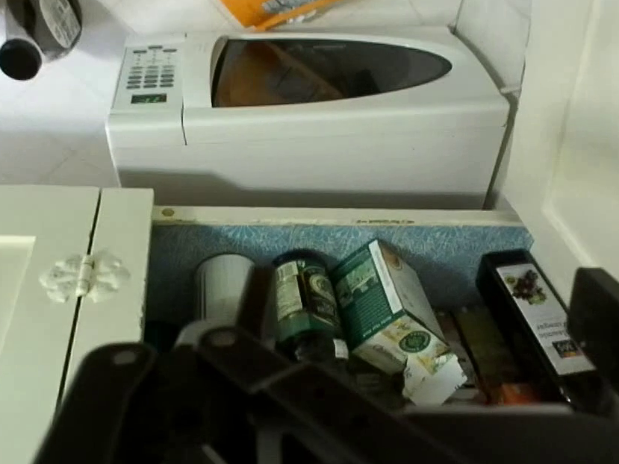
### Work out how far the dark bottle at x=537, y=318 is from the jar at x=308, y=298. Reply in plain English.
Measured point to point, the dark bottle at x=537, y=318 and the jar at x=308, y=298 are 0.250 m apart.

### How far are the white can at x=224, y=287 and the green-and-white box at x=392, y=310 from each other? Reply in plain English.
The segment joining the white can at x=224, y=287 and the green-and-white box at x=392, y=310 has a length of 0.169 m.

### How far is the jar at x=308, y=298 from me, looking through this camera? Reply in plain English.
The jar at x=308, y=298 sits 0.551 m from the camera.

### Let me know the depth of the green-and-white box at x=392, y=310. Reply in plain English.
The distance between the lens and the green-and-white box at x=392, y=310 is 0.520 m.

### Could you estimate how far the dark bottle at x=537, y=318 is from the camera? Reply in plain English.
The depth of the dark bottle at x=537, y=318 is 0.587 m.

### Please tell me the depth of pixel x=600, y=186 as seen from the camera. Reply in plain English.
Seen from the camera, pixel x=600, y=186 lies at a depth of 0.515 m.

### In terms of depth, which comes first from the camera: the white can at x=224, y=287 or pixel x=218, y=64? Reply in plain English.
Between the white can at x=224, y=287 and pixel x=218, y=64, the one closer to the camera is the white can at x=224, y=287.

